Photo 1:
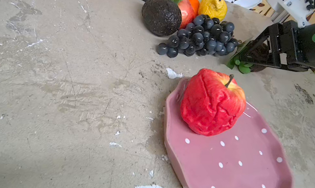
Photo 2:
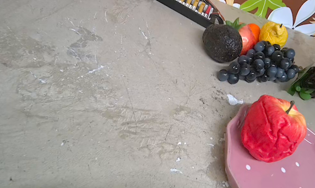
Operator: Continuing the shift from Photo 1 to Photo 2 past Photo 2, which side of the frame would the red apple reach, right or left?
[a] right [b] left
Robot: [a]
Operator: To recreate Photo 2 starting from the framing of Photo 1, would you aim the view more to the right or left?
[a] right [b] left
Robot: [b]
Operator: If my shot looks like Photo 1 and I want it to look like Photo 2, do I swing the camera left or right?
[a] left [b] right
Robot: [a]
